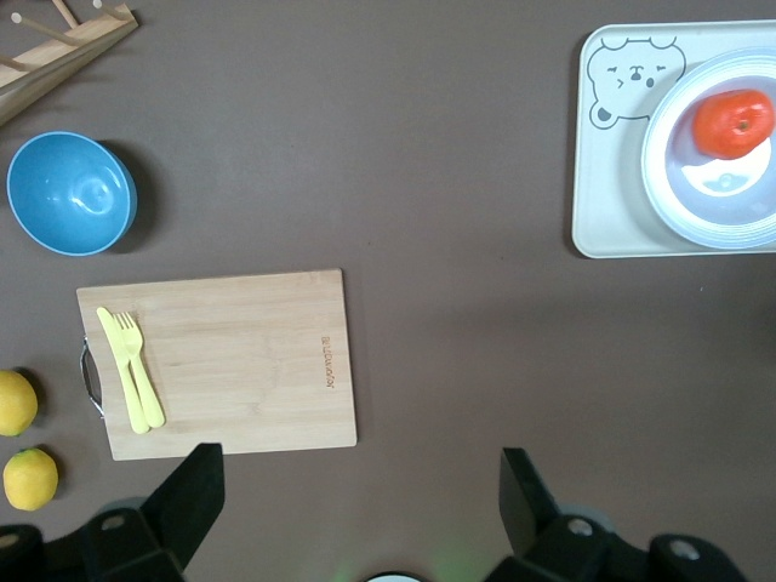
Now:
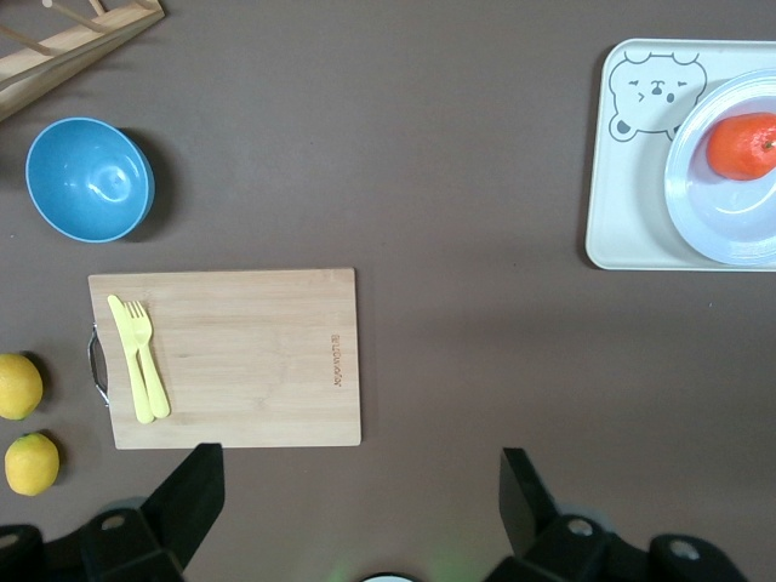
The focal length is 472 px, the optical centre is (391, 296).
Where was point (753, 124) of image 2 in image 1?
[735, 101]
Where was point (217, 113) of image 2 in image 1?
[196, 120]
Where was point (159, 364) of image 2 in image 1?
[151, 374]
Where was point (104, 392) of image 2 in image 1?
[99, 404]
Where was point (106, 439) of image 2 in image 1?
[103, 451]
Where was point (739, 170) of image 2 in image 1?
[722, 149]
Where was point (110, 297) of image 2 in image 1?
[100, 309]
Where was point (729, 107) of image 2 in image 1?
[709, 87]
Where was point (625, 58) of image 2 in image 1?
[602, 45]
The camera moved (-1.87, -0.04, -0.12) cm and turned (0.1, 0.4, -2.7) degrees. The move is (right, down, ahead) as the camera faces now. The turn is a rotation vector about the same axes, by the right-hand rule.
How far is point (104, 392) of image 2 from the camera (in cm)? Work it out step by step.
Same point in image 1: (99, 404)
Lens distortion: small
With the camera's turn undone = (99, 404) rotated by (-0.1, -0.4, 2.7) degrees = (89, 391)
Disparity in x = 89 - 104 = -15 px
Pixels from centre = 89 - 391 = -302 px
Depth = (focal length * move right - pixels from centre * move ahead) / disparity = (472 * (-1.87) - (-302) * (-0.12)) / (-15) = (-882.64 - 36.24) / (-15) = -918.88 / (-15) = 61.3 cm
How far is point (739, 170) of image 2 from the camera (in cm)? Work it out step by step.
Same point in image 1: (722, 149)
Lens distortion: small
With the camera's turn undone = (722, 149) rotated by (-0.1, -0.4, 2.7) degrees = (723, 166)
Disparity in x = 723 - 739 = -16 px
Pixels from centre = 723 - 391 = 332 px
Depth = (focal length * move right - pixels from centre * move ahead) / disparity = (472 * (-1.87) - 332 * (-0.12)) / (-16) = (-882.64 - (-39.84)) / (-16) = -842.8 / (-16) = 52.7 cm
